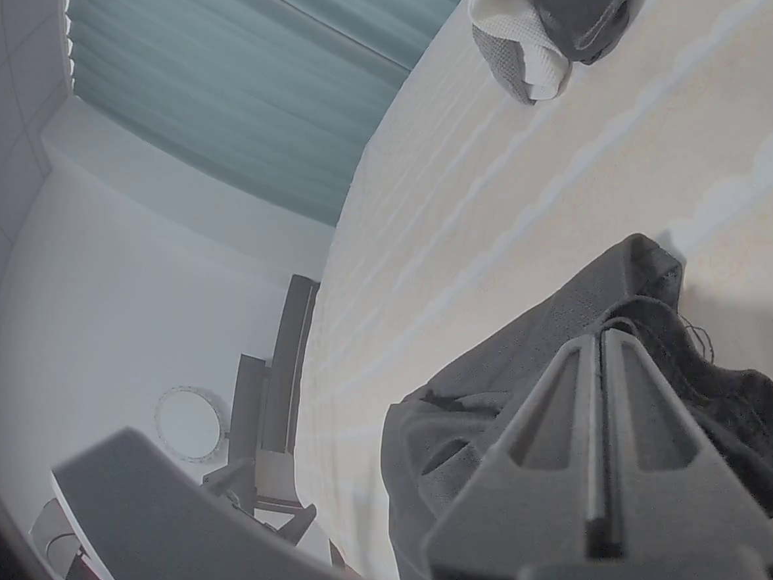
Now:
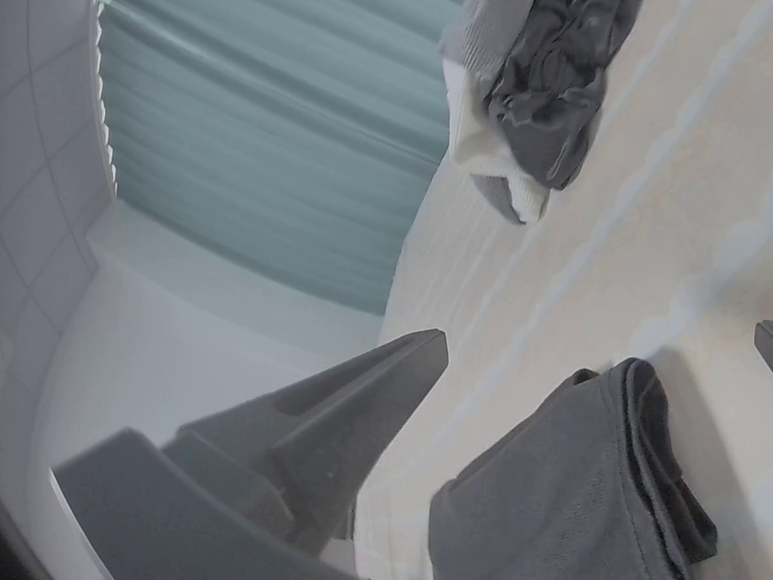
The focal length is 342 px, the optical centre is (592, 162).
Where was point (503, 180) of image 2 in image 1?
[518, 49]
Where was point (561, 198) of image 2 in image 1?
[588, 73]
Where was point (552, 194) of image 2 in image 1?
[576, 68]
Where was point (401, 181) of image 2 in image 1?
[370, 86]
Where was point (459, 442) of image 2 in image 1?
[430, 345]
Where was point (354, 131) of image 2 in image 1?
[326, 28]
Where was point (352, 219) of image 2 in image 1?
[314, 123]
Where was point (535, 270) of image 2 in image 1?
[549, 147]
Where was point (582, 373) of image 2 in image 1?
[634, 239]
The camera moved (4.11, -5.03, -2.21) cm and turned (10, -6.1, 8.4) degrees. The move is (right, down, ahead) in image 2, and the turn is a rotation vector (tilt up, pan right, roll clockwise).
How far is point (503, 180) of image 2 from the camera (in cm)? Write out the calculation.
Match in image 1: (518, 49)
Lens distortion: small
With the camera's turn undone = (518, 49) rotated by (-10, 6.1, -8.4) degrees = (547, 122)
Shift in y = 122 - 180 = -58 px
Pixels from centre = 122 - 162 = -40 px
Depth = (focal length × move down - pixels from centre × move ahead) / shift = (342 × (-5.03) - (-40) × (-2.21)) / (-58) = (-1720.26 - 88.4) / (-58) = -1808.66 / (-58) = 31.2 cm
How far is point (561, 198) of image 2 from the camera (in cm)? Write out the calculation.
Match in image 1: (588, 73)
Lens distortion: small
With the camera's turn undone = (588, 73) rotated by (-10, 6.1, -8.4) degrees = (616, 133)
Shift in y = 133 - 198 = -65 px
Pixels from centre = 133 - 162 = -29 px
Depth = (focal length × move down - pixels from centre × move ahead) / shift = (342 × (-5.03) - (-29) × (-2.21)) / (-65) = (-1720.26 - 64.09) / (-65) = -1784.35 / (-65) = 27.5 cm
